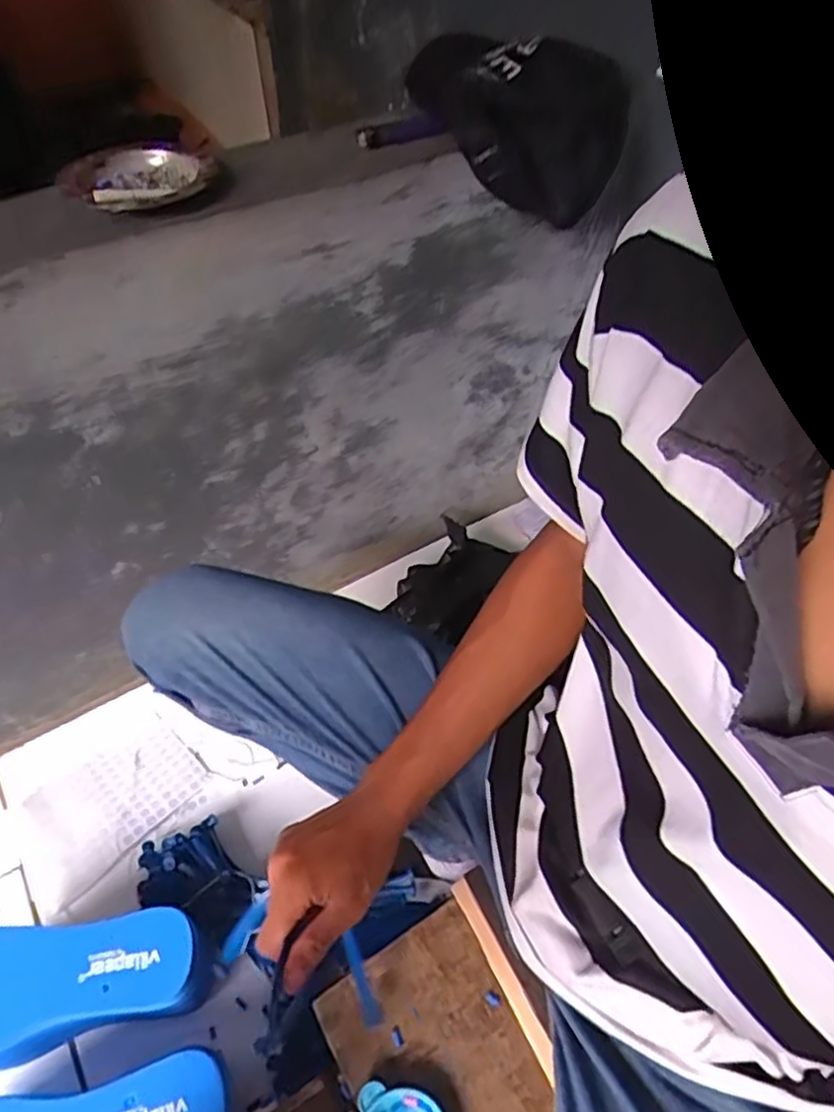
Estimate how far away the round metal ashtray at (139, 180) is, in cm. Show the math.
Edge pixels: (57, 183), (221, 173)
Actual span ≈ 13.4 cm
Span in pixels = √((221 - 57)² + (183 - 173)²) = 164 px
Focal length ≈ 680 px
Depth = focal length × actual span / span in pixels = 680 × 13.4 / 164 = 55.6 cm
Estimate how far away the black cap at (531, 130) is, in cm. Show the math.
Edge pixels: (408, 95), (630, 95)
Actual span ≈ 21.0 cm
Span in pixels = 630 - 408 = 222 px
Depth = focal length × actual span / span in pixels = 680 × 21.0 / 222 = 64.3 cm
